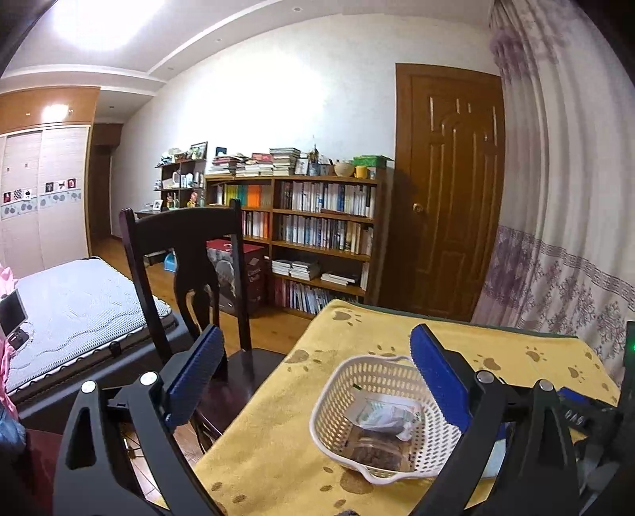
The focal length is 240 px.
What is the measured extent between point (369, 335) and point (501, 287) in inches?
49.09

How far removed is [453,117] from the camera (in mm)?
1326

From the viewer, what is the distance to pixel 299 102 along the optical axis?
1772 mm

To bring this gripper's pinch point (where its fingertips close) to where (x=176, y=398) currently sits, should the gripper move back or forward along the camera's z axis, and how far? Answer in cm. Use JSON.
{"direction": "back", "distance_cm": 6.7}

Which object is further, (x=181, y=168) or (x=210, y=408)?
(x=181, y=168)

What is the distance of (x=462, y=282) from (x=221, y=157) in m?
2.257

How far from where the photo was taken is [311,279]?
1.839 m

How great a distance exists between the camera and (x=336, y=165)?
157.4 centimetres

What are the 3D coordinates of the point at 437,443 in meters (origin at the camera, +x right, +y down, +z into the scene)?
(0.141, 0.212, 0.196)

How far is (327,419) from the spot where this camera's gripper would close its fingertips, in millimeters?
174

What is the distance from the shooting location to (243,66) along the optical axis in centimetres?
192.6

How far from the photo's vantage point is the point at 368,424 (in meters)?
0.232

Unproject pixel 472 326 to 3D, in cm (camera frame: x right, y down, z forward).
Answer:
(37.6, 15.8, 48.1)

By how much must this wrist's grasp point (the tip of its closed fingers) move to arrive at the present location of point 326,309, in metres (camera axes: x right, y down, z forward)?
(0.026, 0.075, 0.404)

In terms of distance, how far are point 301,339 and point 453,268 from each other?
1555mm

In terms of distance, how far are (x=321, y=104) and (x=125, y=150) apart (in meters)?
4.225

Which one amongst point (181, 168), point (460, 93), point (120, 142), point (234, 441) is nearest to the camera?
point (234, 441)

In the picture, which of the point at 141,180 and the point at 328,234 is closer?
the point at 328,234

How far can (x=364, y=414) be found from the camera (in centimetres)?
24.8

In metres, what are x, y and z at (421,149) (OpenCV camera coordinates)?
(0.754, -0.790, 1.491)

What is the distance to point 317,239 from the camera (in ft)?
5.948

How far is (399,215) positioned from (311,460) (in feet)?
5.525

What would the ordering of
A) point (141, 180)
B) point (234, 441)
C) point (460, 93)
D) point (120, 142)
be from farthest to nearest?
1. point (120, 142)
2. point (141, 180)
3. point (460, 93)
4. point (234, 441)

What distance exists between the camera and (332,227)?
1.745 meters

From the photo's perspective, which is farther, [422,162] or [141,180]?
[141,180]

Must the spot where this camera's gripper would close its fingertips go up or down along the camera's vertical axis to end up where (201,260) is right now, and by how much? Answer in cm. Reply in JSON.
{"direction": "up", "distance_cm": 3.4}

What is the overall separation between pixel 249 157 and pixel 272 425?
1.982 m
